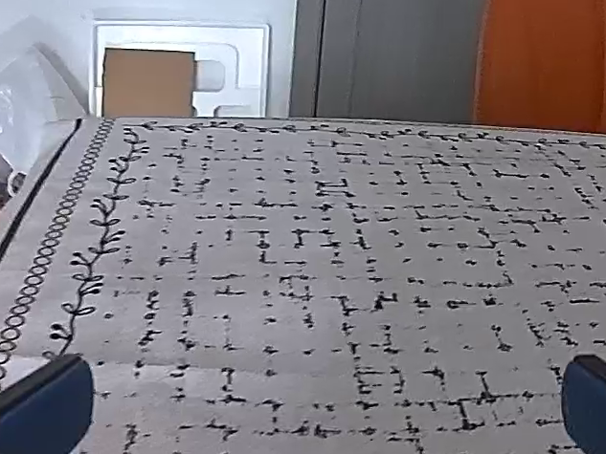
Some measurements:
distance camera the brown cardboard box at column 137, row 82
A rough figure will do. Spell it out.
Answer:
One hundred eighty centimetres.
